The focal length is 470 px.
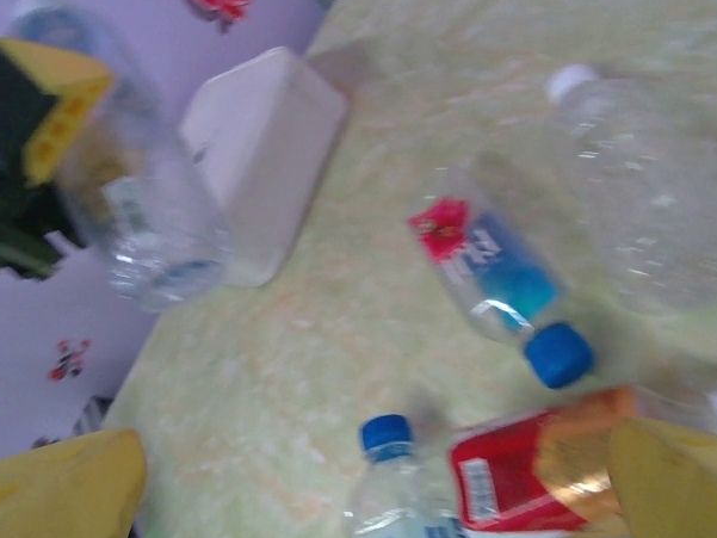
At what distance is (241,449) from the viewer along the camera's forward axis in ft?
1.389

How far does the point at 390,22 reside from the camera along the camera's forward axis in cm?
55.4

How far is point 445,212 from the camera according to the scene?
12.04 inches

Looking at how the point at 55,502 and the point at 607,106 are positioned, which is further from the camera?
the point at 607,106

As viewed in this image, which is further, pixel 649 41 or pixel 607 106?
pixel 649 41

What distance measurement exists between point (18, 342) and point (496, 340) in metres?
0.641

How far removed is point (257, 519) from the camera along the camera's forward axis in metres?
0.375

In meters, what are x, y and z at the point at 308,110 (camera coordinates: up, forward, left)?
(0.168, 0.491, 0.053)

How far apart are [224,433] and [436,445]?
238 mm

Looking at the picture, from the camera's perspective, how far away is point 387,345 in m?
0.357

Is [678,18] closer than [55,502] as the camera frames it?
No

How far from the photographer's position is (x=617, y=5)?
1.109 feet

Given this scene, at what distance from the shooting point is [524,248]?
0.951 feet

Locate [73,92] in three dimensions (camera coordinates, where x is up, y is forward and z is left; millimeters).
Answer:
(73, 192, 118)

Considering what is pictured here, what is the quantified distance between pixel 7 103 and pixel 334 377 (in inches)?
10.95

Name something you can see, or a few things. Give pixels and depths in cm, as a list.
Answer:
- red-labelled bottle (487, 264): 26.1 cm

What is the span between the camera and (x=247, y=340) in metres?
0.487

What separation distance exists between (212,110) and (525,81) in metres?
0.369
